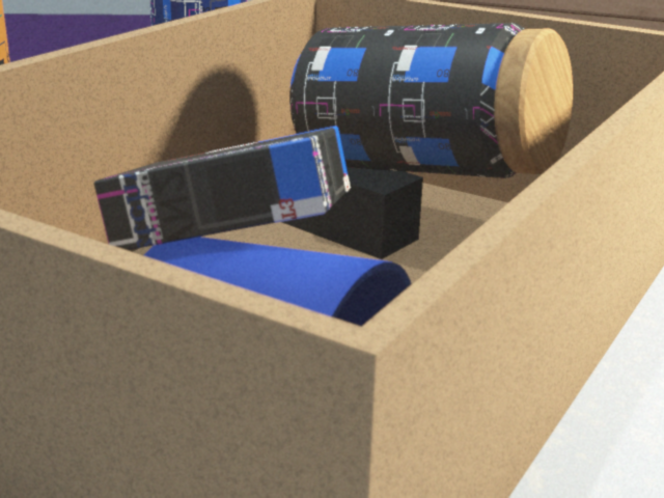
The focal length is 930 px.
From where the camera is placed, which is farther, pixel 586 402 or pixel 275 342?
pixel 586 402

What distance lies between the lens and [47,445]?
29.1 centimetres

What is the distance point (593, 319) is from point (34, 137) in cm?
26.6

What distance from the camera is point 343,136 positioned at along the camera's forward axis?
48.7cm

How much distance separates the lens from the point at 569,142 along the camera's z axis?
55.8 cm

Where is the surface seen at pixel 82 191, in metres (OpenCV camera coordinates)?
(-0.126, -0.029, 0.472)

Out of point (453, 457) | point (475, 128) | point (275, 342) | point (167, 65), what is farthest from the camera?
point (167, 65)

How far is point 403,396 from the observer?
22.7cm

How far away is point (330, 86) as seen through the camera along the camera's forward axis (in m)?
0.482

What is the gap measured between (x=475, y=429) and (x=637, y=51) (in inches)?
12.21

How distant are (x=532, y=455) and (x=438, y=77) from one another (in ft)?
0.613

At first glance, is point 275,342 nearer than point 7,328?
Yes

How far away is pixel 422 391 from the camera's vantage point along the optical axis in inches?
9.38

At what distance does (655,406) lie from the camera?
400mm

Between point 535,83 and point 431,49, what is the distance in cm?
5.4

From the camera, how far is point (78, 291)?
0.836 feet

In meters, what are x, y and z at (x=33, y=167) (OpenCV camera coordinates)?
(-0.141, -0.038, 0.440)
